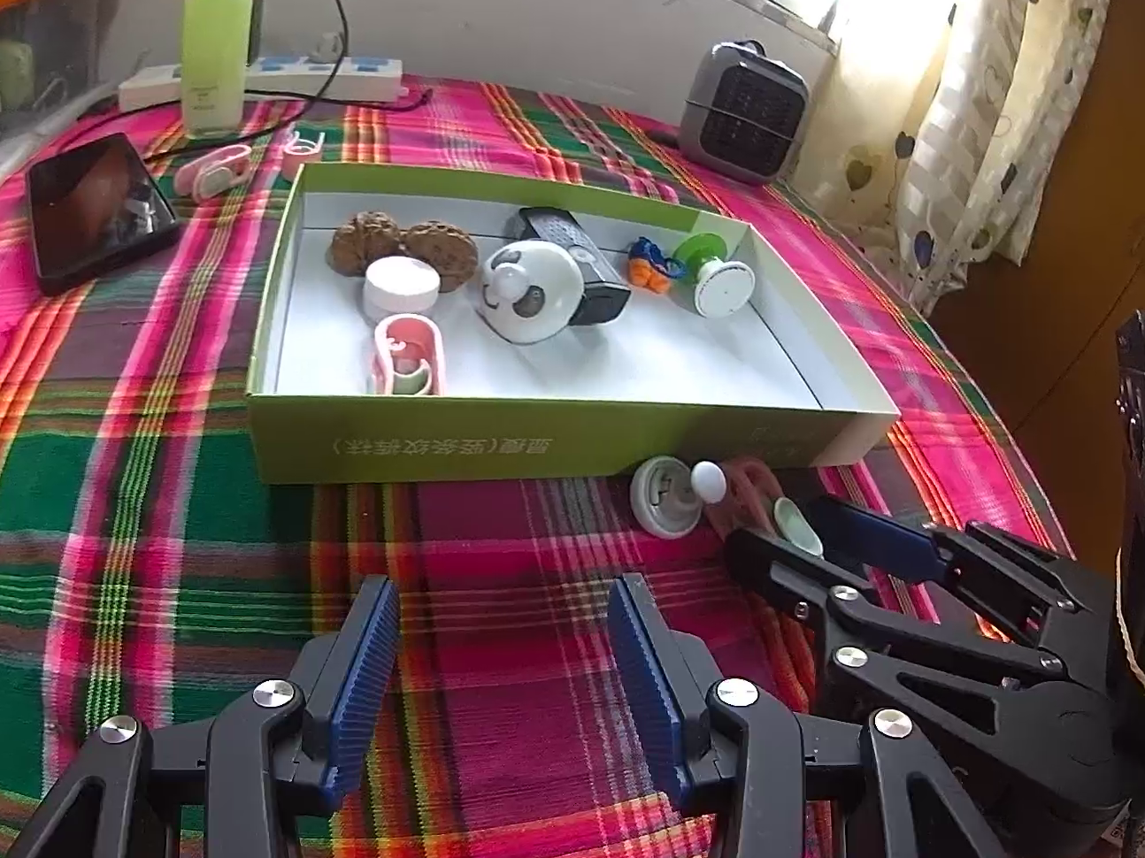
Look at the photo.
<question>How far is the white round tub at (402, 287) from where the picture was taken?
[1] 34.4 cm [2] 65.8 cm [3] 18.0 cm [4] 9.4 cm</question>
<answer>[3] 18.0 cm</answer>
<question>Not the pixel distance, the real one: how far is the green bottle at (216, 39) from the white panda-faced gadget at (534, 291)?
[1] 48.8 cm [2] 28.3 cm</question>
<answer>[2] 28.3 cm</answer>
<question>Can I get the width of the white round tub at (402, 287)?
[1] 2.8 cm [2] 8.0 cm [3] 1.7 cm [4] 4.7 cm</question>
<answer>[1] 2.8 cm</answer>
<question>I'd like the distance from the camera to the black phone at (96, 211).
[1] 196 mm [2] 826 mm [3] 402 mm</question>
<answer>[1] 196 mm</answer>
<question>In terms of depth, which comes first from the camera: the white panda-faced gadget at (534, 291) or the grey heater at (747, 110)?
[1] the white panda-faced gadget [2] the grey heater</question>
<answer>[1] the white panda-faced gadget</answer>
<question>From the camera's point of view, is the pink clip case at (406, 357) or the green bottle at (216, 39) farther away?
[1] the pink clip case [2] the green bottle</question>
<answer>[2] the green bottle</answer>
